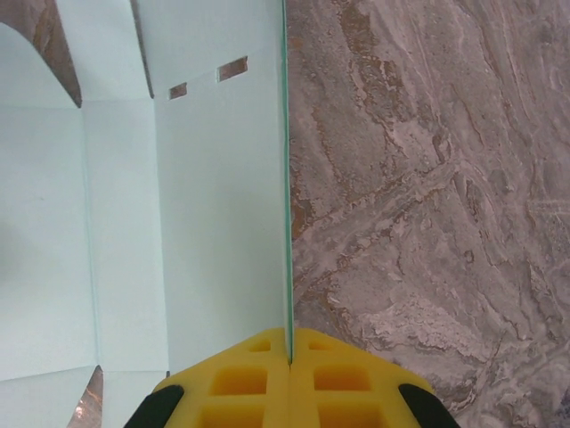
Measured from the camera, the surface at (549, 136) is 35 cm away.
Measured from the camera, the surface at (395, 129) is 28 cm away.
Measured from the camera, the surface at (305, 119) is 24 cm away.
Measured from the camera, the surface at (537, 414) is 37 cm away.
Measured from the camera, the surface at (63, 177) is 19 cm away.
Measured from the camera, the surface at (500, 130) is 32 cm away.
